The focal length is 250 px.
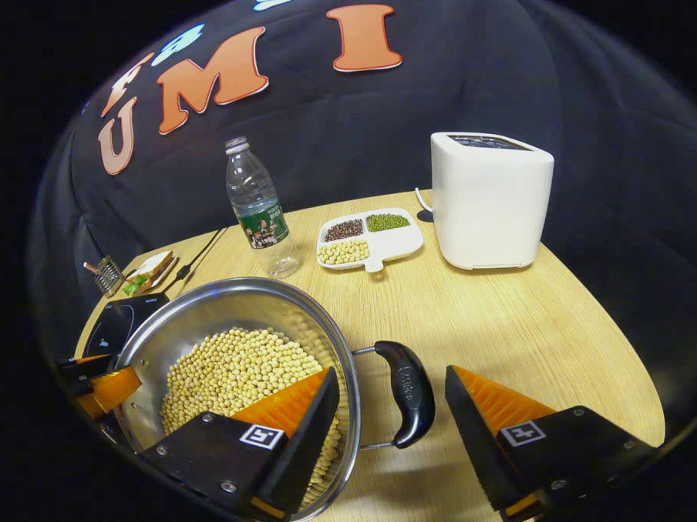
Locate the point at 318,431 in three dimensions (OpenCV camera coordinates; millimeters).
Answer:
(-19, 90, 90)

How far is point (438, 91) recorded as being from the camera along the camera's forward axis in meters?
0.419

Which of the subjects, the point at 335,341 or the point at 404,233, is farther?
the point at 404,233

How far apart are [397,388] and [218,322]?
22.2 cm

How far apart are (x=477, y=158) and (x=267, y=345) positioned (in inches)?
11.46

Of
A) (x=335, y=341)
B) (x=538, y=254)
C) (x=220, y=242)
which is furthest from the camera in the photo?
(x=220, y=242)

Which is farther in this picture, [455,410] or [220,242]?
[220,242]

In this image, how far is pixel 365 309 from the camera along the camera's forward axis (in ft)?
0.857

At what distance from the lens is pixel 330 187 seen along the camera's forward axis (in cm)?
60.7

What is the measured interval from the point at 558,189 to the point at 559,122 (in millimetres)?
224

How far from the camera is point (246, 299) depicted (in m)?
0.236

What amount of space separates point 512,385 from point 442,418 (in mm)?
66

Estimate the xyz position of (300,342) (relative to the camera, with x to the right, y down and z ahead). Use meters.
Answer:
(-0.048, 0.087, 0.220)

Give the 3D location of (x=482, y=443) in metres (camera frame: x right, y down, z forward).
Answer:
(0.051, 0.087, 0.064)

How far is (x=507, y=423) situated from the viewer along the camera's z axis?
65 millimetres

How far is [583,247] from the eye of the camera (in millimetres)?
432

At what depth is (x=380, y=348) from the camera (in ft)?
0.473

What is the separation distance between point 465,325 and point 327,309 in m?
0.150

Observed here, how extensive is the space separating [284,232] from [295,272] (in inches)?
2.70

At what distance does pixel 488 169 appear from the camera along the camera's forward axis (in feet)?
0.607

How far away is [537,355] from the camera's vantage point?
0.155 meters

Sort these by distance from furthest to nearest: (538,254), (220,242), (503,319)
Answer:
(220,242)
(538,254)
(503,319)

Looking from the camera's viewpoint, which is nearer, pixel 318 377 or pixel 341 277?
pixel 318 377
